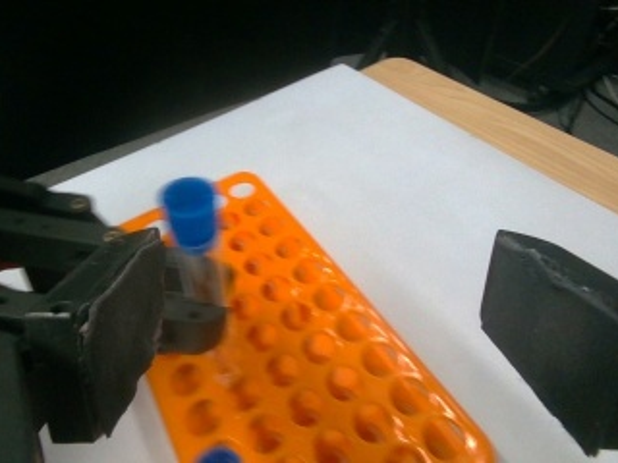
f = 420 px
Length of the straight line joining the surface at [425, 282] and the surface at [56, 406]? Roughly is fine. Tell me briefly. Somewhere around 27 cm.
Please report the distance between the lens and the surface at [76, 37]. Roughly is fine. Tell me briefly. 87 cm or so.
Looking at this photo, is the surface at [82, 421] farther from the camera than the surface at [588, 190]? no
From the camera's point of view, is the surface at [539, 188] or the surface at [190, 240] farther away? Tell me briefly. It's the surface at [539, 188].
